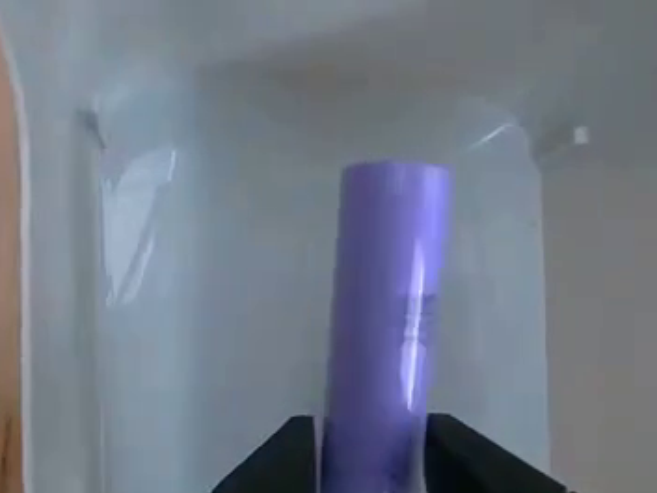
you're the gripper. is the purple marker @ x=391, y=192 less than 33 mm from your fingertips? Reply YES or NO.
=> NO
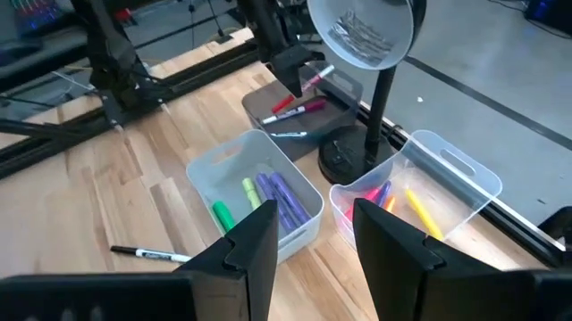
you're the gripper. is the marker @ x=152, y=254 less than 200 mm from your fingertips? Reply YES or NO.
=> NO
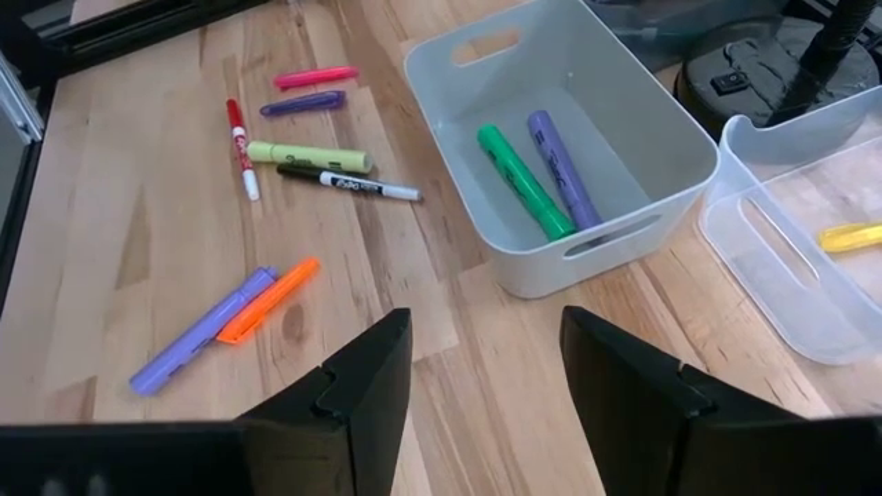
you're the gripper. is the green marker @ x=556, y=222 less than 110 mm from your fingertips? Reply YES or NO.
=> NO
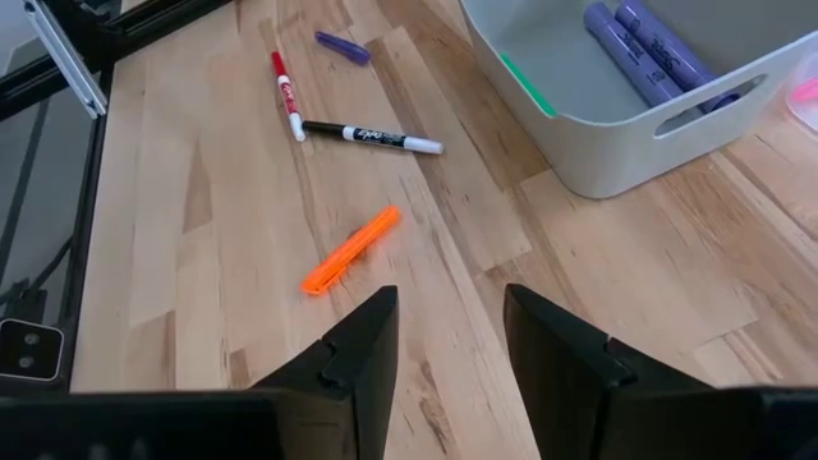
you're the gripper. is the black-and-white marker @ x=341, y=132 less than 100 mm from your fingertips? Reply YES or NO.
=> NO
